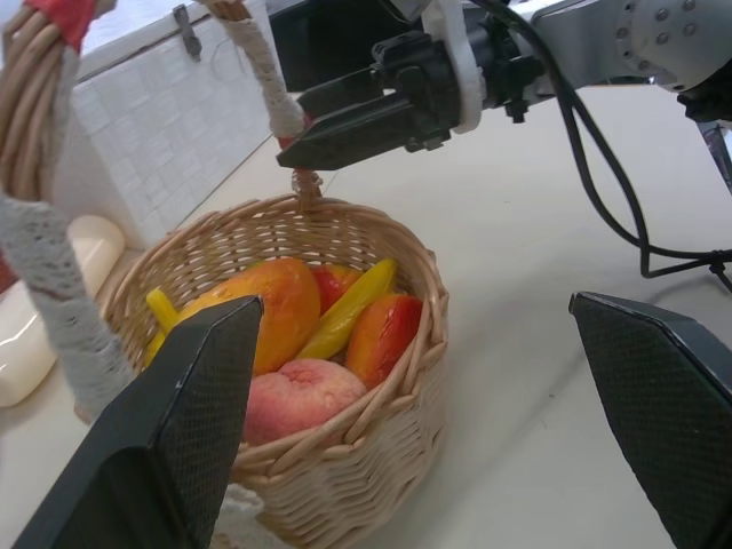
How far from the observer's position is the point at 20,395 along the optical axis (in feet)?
1.131

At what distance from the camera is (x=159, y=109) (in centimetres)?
49.1

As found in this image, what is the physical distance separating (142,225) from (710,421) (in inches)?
20.43

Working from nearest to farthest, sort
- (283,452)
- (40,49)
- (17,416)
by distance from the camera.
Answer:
(40,49) < (283,452) < (17,416)

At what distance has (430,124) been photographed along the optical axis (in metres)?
0.218

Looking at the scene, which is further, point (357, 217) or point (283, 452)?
point (357, 217)

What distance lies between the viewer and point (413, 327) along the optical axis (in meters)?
0.235

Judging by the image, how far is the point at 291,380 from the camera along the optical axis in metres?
0.225

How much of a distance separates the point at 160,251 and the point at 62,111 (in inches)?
8.35

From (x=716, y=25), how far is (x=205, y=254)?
1.054 ft

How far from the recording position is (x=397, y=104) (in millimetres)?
213

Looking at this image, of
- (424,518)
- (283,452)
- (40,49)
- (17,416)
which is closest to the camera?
(40,49)

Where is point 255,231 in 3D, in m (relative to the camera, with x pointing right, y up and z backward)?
(-0.079, 0.033, -0.329)

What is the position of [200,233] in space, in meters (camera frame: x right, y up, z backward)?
(-0.116, 0.031, -0.321)

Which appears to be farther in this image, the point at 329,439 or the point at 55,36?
the point at 329,439

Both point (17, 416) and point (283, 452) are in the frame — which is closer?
point (283, 452)

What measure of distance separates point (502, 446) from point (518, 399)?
3.4 centimetres

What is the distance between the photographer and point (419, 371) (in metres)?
0.181

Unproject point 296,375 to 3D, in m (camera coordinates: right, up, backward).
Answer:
(-0.034, -0.050, -0.227)

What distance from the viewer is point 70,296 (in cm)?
11.9

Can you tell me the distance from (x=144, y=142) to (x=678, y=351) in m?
0.523

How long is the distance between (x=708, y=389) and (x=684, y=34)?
229 millimetres

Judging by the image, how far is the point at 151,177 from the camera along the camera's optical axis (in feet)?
1.614
